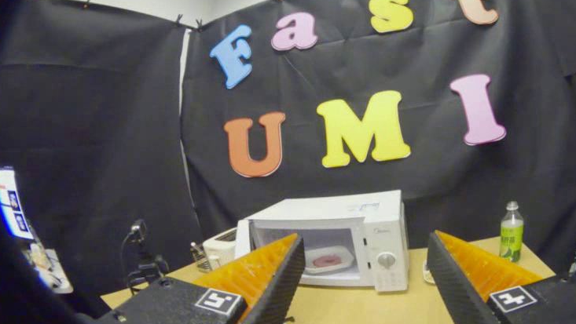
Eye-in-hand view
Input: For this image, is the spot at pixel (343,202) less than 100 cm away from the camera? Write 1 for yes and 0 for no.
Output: 1
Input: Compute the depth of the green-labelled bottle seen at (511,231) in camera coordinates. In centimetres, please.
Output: The depth is 39.9 cm.
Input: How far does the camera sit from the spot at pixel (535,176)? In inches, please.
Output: Maybe 22.9 in.
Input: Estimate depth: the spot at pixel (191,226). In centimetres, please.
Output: Roughly 118.6 cm.
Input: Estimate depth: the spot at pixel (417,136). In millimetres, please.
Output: Maybe 819 mm.
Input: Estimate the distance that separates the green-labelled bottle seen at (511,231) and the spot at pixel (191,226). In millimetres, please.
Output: Roughly 1298 mm in a straight line.
